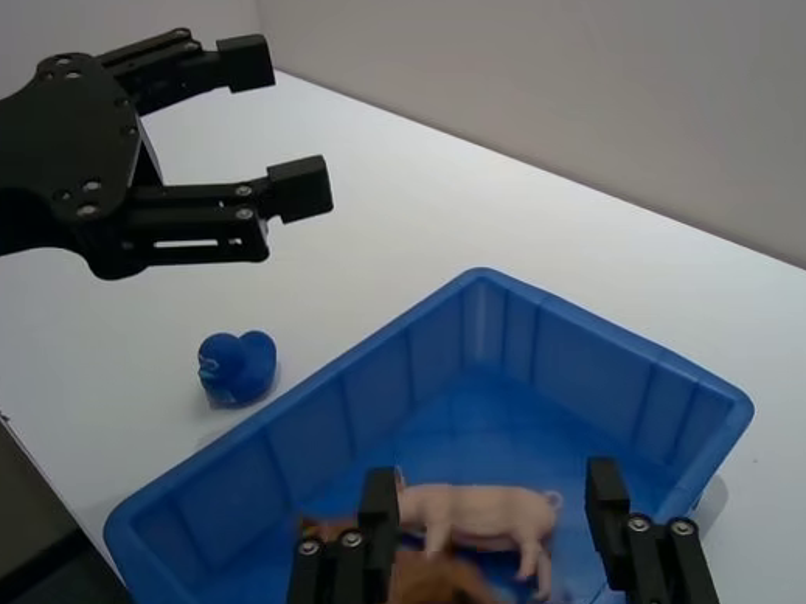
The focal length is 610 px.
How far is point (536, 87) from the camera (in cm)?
59.4
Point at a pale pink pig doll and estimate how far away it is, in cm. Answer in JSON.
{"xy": [469, 514], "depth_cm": 29.1}
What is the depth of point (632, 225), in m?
0.547
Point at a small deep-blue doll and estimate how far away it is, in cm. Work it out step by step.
Location: (235, 367)
Edge pixels: (200, 372), (277, 367)
Apparent size = sqrt((277 - 200)^2 + (372 - 367)^2) = 77 px
Physical size: about 4.6 cm
Distance = focal length * physical size / apparent size = 610 * 4.6 / 77 = 36.4 cm
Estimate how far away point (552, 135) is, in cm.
61.0
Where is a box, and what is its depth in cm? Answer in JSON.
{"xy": [649, 406], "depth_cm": 33.1}
